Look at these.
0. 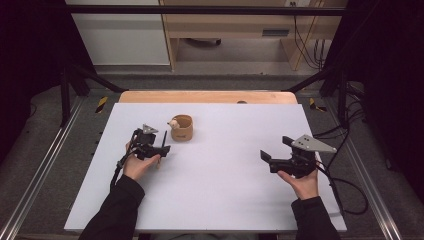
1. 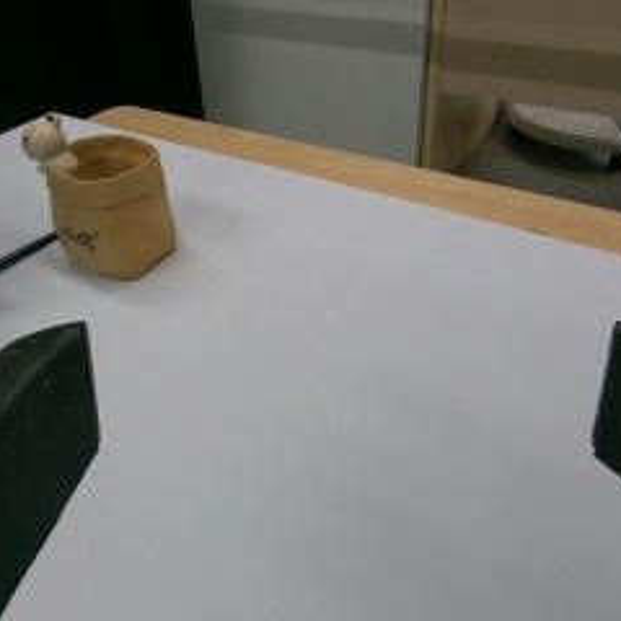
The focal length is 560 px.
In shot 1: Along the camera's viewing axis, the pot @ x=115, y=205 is 35.4 cm out.
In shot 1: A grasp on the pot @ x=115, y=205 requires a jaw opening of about 7.8 cm.
